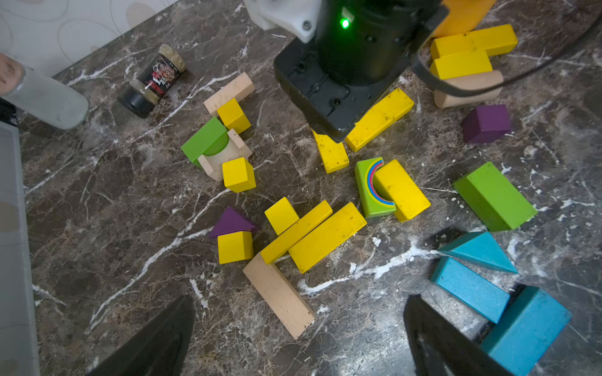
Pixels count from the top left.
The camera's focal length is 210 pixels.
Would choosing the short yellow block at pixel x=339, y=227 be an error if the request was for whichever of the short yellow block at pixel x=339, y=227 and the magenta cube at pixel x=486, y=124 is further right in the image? yes
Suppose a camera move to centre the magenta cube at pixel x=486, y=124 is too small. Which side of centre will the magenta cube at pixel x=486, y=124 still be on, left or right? right
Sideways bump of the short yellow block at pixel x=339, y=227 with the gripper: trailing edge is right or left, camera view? left
